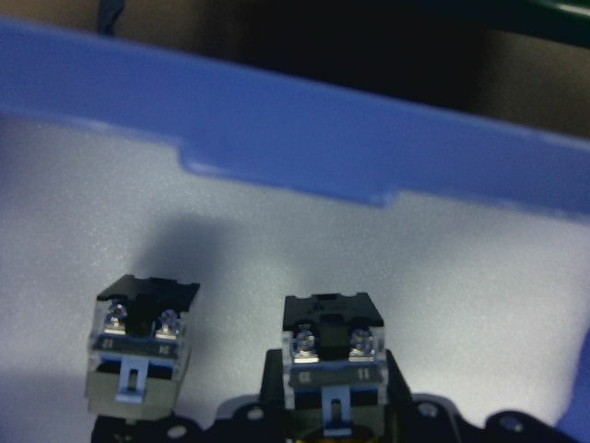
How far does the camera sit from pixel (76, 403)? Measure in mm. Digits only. 185
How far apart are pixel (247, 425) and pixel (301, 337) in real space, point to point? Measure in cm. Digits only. 2.7
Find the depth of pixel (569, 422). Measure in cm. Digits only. 19.6
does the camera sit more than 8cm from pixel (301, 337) yes
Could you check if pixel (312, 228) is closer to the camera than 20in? yes
